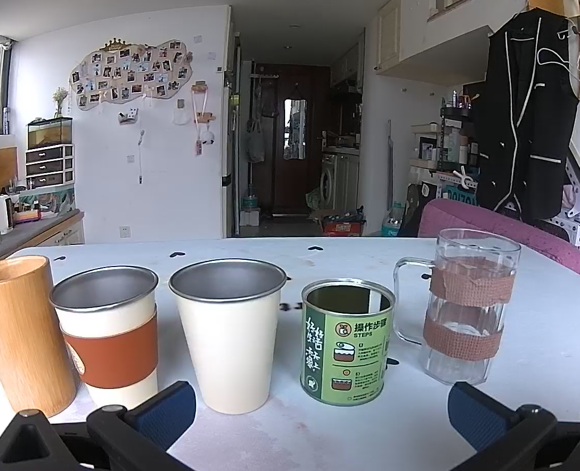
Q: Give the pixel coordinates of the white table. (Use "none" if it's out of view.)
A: (554,332)
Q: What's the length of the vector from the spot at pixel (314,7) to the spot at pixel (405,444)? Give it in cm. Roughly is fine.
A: About 269 centimeters.
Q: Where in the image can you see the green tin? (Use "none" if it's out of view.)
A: (347,342)
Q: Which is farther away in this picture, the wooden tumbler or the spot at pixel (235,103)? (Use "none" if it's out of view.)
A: Looks like the spot at pixel (235,103).
